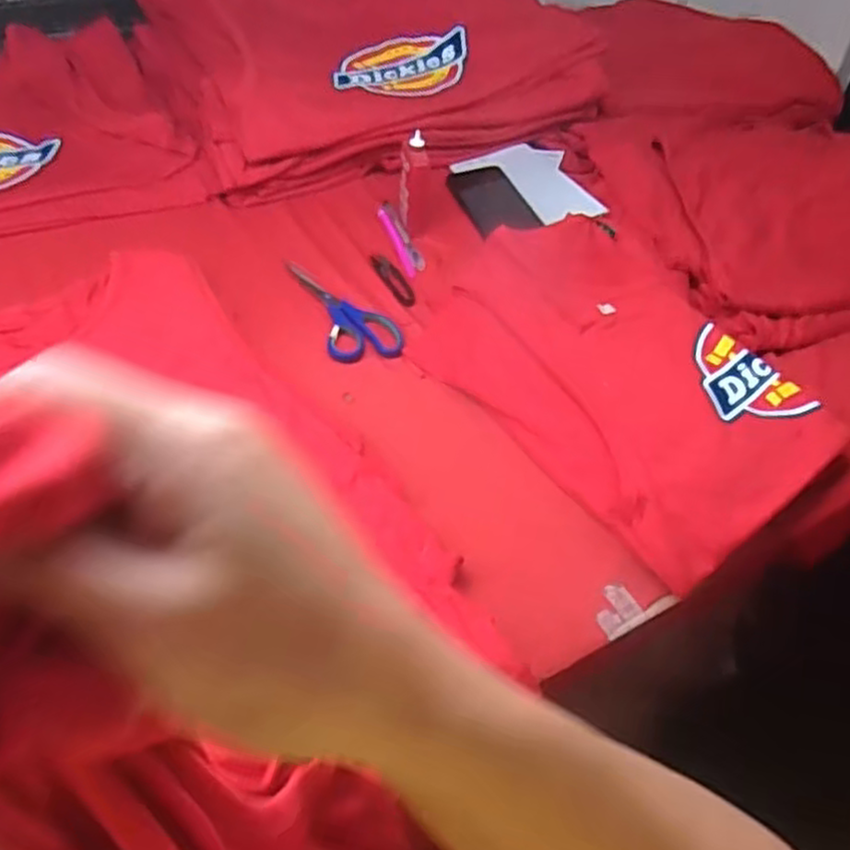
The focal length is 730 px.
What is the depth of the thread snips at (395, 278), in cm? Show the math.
Edges: (373, 254), (413, 306)
True span across the line of sight: about 7.5 cm
Apparent span = sqrt((413 - 373)^2 + (306 - 254)^2) = 66 px
Distance = focal length * true span / apparent span = 730 * 7.5 / 66 = 83.0 cm
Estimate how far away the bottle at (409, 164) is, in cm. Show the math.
Edges: (417, 128), (410, 233)
True span across the line of sight: about 12.5 cm
Apparent span = sqrt((417 - 410)^2 + (233 - 128)^2) = 105 px
Distance = focal length * true span / apparent span = 730 * 12.5 / 105 = 86.9 cm
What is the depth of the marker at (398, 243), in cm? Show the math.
Edges: (382, 204), (417, 273)
True span across the line of sight: about 9.4 cm
Apparent span = sqrt((417 - 382)^2 + (273 - 204)^2) = 77 px
Distance = focal length * true span / apparent span = 730 * 9.4 / 77 = 89.1 cm
